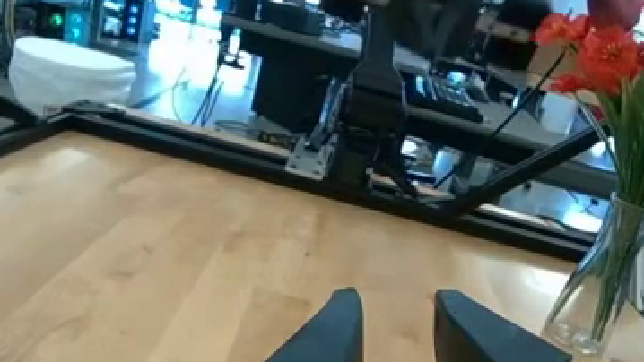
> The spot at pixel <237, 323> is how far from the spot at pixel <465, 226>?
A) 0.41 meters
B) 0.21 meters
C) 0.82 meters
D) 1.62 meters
A
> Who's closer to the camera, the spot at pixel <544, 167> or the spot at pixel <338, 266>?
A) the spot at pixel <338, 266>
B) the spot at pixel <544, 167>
A
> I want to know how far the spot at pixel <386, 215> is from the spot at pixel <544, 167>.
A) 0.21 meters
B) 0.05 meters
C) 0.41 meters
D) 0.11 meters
A
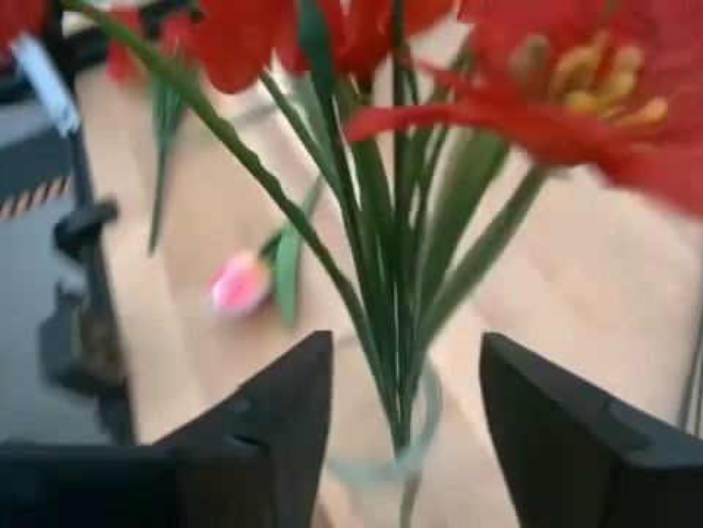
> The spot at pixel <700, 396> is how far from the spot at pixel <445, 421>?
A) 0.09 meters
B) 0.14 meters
B
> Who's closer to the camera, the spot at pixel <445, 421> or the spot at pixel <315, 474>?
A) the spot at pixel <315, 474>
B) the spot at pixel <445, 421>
A
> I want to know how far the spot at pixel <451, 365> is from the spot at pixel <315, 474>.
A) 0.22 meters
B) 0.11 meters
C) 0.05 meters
A
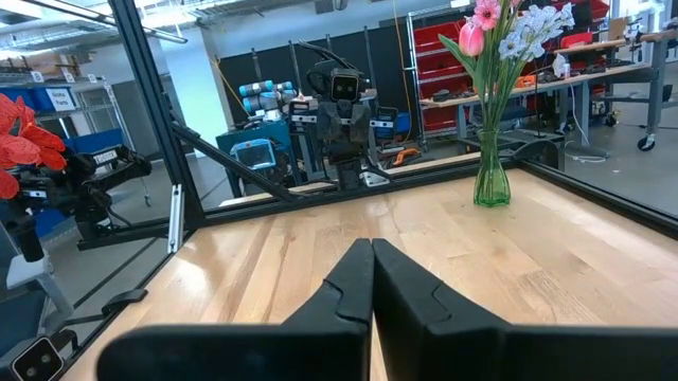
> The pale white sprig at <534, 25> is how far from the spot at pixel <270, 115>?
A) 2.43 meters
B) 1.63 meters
A
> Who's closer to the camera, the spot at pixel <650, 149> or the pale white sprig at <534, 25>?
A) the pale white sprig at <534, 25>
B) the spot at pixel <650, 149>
A
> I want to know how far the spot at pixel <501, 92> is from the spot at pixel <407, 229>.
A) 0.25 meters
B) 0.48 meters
A
